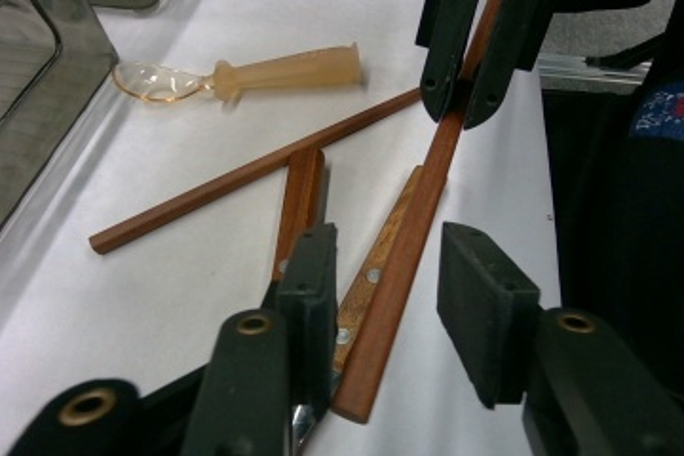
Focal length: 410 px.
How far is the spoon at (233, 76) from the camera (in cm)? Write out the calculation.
True size ≈ 13.4 cm
Opposite edges: (119, 86), (358, 67)
Size in the image = √((358 - 119)² + (86 - 67)²) = 240 px
Depth = focal length · true size / size in the image = 410 · 13.4 / 240 = 22.9 cm
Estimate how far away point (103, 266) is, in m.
0.175
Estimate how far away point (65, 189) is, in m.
0.195
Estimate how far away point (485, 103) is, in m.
0.114
